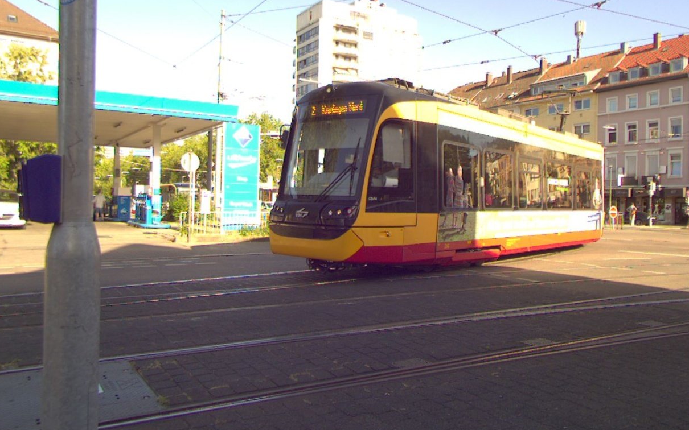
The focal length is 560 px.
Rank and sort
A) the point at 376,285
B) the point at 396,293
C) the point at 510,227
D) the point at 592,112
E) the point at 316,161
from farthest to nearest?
the point at 592,112 → the point at 510,227 → the point at 316,161 → the point at 376,285 → the point at 396,293

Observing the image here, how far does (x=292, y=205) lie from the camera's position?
33.5ft

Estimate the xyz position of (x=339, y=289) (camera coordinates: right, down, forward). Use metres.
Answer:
(-0.08, 1.08, 8.44)

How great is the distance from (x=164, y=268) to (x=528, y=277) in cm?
669

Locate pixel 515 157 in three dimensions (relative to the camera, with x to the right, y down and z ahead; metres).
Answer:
(3.99, -1.30, 13.31)

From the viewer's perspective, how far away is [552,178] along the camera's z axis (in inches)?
602

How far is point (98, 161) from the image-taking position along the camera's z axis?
1858 inches

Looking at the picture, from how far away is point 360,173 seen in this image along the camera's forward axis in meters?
9.94

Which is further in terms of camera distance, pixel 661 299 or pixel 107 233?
pixel 107 233

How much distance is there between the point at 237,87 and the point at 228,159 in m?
11.9

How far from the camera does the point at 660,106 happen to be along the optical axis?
5861 centimetres

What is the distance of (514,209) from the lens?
13.2 meters

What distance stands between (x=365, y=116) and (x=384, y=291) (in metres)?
3.16

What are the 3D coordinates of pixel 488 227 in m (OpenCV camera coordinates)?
(3.06, 0.26, 12.17)

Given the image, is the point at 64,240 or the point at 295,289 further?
the point at 64,240

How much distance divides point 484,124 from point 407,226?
3481 millimetres

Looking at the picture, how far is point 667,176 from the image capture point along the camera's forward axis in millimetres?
58188

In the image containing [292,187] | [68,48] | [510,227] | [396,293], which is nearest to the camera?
[68,48]

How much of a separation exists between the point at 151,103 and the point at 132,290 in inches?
620

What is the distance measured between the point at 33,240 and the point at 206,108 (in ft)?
30.8

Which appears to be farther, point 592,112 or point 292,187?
point 592,112

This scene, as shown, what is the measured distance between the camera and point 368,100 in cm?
999

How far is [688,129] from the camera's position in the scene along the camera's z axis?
56326 mm
